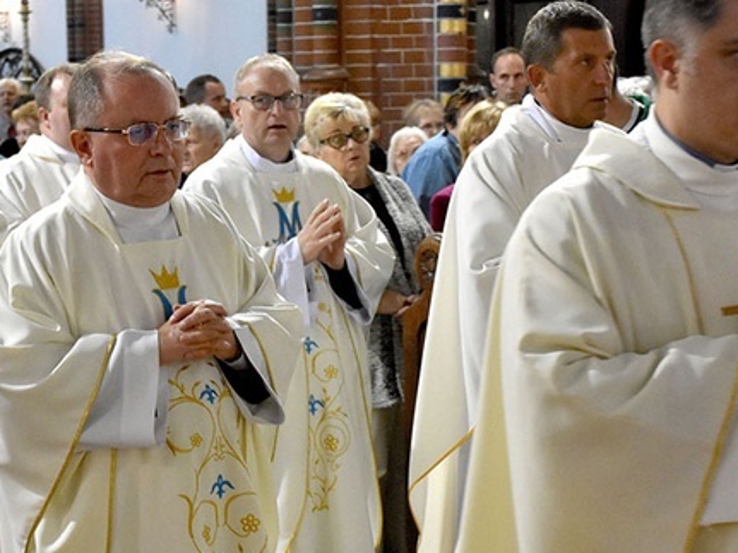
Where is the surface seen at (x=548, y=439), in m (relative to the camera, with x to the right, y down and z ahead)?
(0.31, 0.28, 2.97)

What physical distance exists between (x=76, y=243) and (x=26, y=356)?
282 millimetres

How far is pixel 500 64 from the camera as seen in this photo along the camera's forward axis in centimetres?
929

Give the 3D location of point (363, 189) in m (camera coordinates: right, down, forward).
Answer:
(-0.02, -0.32, 6.32)

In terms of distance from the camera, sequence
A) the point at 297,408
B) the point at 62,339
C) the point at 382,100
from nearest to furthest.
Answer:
the point at 62,339, the point at 297,408, the point at 382,100

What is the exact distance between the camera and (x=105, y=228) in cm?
389

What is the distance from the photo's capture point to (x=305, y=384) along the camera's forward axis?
5.48 meters

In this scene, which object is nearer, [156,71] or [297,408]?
[156,71]

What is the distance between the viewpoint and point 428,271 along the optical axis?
5810 mm

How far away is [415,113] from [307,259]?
4.70 m

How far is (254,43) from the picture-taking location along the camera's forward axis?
15.8 metres

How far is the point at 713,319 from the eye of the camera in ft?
9.92

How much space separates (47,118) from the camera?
675cm

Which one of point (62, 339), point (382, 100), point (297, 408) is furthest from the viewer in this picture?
point (382, 100)

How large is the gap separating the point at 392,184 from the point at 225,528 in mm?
2659

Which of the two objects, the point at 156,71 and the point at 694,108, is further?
the point at 156,71

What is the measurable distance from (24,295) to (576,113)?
6.56 feet

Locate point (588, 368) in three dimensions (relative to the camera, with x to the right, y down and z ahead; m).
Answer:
(0.37, 0.16, 2.92)

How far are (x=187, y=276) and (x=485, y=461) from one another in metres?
1.09

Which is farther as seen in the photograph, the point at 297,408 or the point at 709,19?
the point at 297,408

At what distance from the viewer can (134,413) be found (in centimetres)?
374

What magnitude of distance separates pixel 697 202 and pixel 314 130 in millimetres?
3274

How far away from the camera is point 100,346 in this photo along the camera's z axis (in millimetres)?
3755
